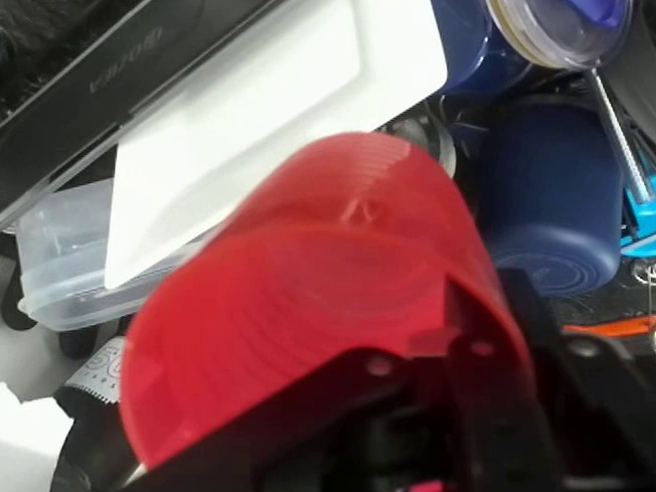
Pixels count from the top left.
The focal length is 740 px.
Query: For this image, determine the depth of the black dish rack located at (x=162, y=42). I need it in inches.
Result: 15.0
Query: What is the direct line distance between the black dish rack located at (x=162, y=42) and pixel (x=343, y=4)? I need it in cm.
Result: 11.8
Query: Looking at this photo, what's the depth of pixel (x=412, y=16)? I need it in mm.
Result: 267
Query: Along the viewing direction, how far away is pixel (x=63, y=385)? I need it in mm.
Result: 513
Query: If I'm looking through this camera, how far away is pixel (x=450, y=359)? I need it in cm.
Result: 12.3
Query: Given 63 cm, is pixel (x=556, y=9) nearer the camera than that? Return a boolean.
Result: True
